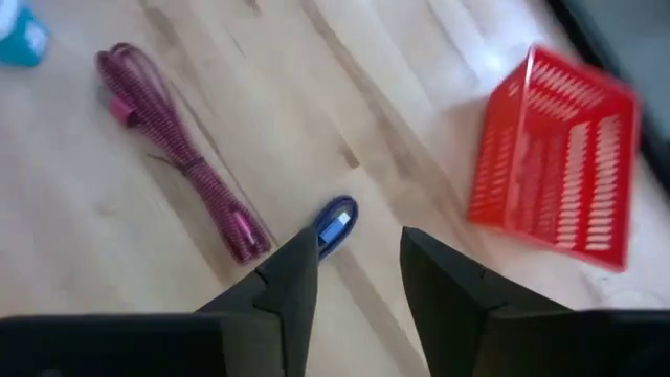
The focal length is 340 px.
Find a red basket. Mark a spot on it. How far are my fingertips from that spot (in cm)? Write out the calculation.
Where the fingertips would meet: at (367, 244), depth ≈ 10.9 cm
Red basket: at (559, 140), depth ≈ 32.2 cm
Ahead = object depth − fingertip depth = 32.2 − 10.9 = 21.3 cm
Right of the fingertips ≈ 20.4 cm
Down from the fingertips ≈ -6.2 cm
Straight-line distance = √(ahead² + right² + down²) = √(21.3² + 20.4² + (-6.2)²) = 30.1 cm
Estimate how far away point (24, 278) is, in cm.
19.8
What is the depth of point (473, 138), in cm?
29.7
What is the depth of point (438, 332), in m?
0.08
